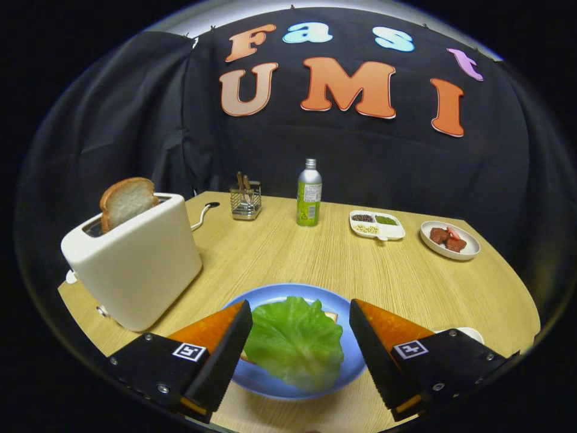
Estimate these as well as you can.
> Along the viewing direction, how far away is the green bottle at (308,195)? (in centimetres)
50.8
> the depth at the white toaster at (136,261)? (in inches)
7.0
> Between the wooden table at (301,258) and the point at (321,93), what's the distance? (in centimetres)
70.4
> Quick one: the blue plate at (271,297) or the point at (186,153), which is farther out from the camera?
point at (186,153)
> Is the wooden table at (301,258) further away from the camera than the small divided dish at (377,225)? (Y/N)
N
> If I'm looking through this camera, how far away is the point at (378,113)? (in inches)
23.4
